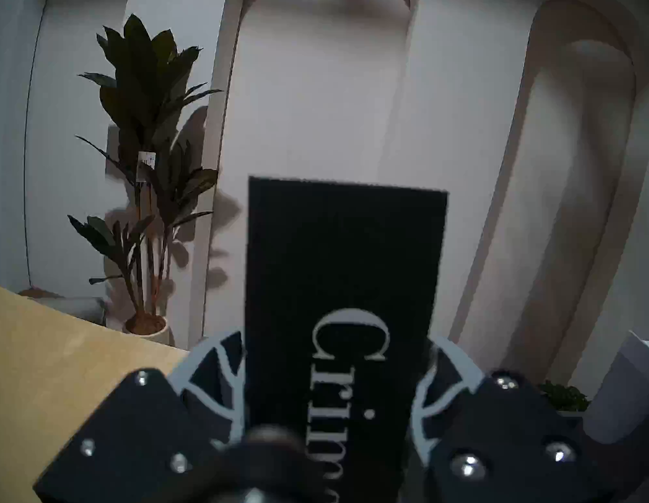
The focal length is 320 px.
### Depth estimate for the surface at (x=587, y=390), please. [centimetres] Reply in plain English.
The range from the camera to the surface at (x=587, y=390) is 153.5 cm.

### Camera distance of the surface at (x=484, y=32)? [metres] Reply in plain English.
In this image, the depth of the surface at (x=484, y=32) is roughly 1.116 m.

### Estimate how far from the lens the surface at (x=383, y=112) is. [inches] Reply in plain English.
The distance between the lens and the surface at (x=383, y=112) is 55.6 in.

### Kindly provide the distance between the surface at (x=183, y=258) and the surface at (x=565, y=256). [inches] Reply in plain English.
Measured point to point, the surface at (x=183, y=258) and the surface at (x=565, y=256) are 77.8 in apart.

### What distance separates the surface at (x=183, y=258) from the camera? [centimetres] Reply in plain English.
Relative to the camera, the surface at (x=183, y=258) sits at a depth of 149.9 cm.

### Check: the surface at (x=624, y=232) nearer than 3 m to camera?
yep

